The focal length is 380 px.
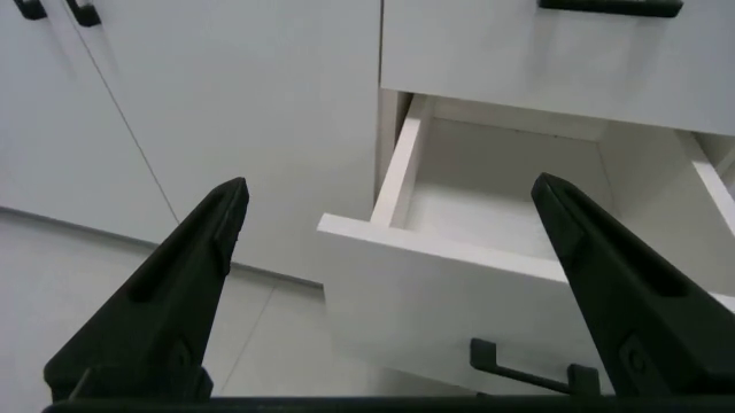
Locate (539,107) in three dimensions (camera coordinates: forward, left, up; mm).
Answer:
(386, -181, 110)

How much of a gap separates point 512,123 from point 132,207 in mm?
690

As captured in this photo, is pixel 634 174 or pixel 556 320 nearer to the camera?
pixel 556 320

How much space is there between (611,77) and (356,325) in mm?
340

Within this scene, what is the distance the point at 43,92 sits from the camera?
0.54 metres

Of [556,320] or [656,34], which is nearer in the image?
[556,320]

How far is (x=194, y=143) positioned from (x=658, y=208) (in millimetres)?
607

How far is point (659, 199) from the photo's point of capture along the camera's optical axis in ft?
1.41

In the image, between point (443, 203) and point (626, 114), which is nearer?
point (626, 114)

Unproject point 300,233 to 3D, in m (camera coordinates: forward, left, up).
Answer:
(0.613, 0.108, -0.035)

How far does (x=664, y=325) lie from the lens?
7.4 centimetres

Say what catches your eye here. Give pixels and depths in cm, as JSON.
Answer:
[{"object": "open drawer", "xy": [459, 264], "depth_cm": 26.1}]

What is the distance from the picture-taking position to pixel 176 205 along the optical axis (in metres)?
0.65

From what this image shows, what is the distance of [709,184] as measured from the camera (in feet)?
1.20

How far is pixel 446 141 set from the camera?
0.61 metres

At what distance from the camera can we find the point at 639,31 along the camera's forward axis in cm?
32.2

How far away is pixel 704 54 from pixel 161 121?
0.62m

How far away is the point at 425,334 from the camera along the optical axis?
339 millimetres
